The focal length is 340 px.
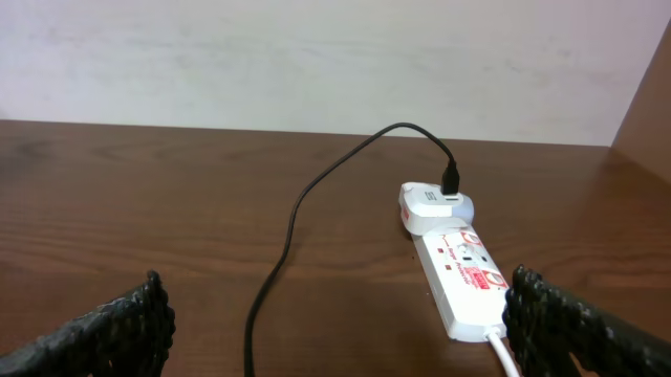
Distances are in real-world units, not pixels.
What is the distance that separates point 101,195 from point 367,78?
0.422 meters

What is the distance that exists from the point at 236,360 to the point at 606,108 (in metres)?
0.716

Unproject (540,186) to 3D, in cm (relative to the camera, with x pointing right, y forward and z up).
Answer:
(29.9, 48.6, 0.0)

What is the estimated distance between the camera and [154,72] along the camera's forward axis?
550 millimetres

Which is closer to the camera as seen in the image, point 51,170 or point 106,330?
point 106,330

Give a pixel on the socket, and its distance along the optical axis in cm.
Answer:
(468, 278), 28.8 cm

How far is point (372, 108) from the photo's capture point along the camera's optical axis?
0.595 m

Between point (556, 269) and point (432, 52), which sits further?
point (432, 52)

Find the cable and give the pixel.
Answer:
(290,230)

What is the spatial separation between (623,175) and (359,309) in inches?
20.06

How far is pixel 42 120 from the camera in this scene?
58.9cm

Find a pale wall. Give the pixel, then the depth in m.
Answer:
[314, 52], 0.544 m

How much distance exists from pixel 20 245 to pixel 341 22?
0.488 m

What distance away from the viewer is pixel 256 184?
1.485 feet

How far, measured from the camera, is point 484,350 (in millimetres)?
261

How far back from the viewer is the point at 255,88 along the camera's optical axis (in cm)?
56.9

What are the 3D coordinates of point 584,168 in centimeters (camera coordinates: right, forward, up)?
(40.7, 54.4, 3.1)

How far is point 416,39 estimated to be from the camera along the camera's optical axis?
53.8cm

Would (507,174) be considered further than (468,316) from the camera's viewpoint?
Yes

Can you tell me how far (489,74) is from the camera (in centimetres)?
57.0
